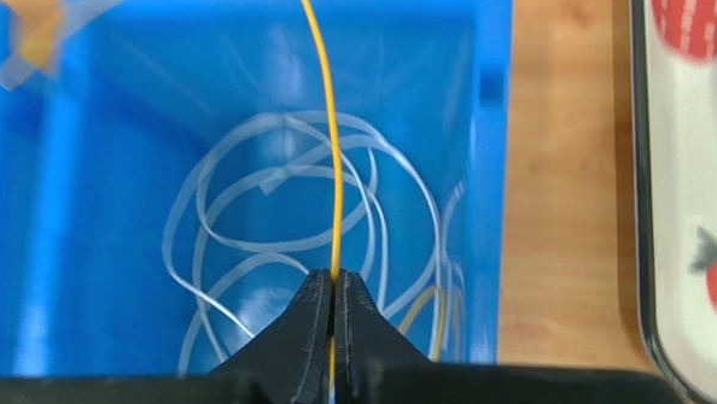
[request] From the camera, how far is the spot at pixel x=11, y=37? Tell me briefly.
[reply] I'd say 18 centimeters.
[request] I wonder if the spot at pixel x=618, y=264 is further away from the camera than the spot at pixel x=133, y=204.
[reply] Yes.
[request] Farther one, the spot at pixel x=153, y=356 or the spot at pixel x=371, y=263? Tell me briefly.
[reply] The more distant is the spot at pixel x=371, y=263.
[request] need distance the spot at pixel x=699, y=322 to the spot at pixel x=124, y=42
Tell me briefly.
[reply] That's roughly 27 centimeters.
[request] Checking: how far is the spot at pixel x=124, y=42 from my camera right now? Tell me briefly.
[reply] It's roughly 19 centimeters from the lens.
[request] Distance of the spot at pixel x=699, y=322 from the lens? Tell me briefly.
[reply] Its depth is about 24 centimeters.
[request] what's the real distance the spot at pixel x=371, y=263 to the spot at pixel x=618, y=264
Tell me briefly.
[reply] I'd say 12 centimeters.
